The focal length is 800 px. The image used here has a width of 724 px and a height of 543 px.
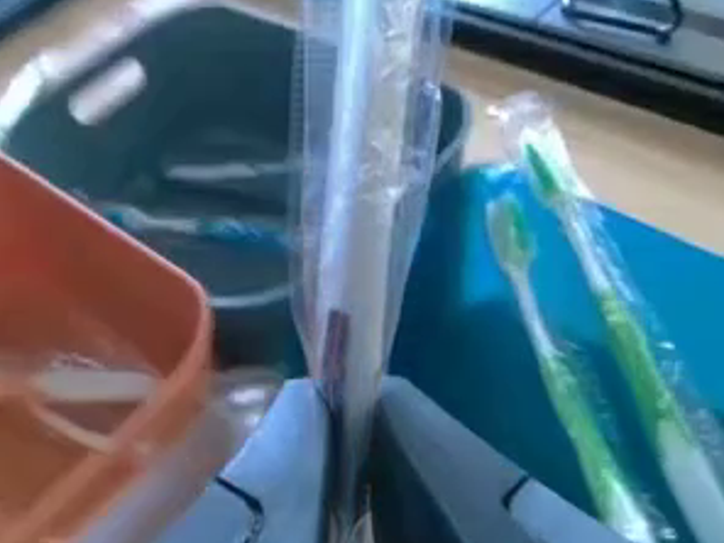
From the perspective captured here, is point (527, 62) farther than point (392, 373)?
Yes

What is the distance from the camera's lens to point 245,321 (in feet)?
0.909

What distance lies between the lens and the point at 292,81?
412mm

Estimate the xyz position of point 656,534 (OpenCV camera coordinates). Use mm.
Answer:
(93, 84, 263)

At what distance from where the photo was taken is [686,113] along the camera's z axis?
0.419m

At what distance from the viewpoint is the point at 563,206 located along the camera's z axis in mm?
295

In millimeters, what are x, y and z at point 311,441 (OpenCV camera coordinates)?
(-5, 18, 83)

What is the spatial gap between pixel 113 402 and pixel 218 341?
0.062 metres

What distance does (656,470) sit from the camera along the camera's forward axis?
0.898ft

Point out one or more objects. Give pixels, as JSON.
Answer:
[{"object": "orange bin", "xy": [33, 358]}]

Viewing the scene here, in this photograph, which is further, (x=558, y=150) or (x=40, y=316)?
(x=40, y=316)

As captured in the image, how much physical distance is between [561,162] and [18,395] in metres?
0.240

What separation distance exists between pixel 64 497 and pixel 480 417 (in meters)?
0.164

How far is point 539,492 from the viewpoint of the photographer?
0.241 ft

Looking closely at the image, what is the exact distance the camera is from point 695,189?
1.287 ft

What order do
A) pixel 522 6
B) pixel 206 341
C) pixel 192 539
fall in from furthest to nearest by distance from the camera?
pixel 522 6 > pixel 206 341 > pixel 192 539

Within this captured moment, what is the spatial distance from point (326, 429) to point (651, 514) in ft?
0.701

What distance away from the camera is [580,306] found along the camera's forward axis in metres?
0.298
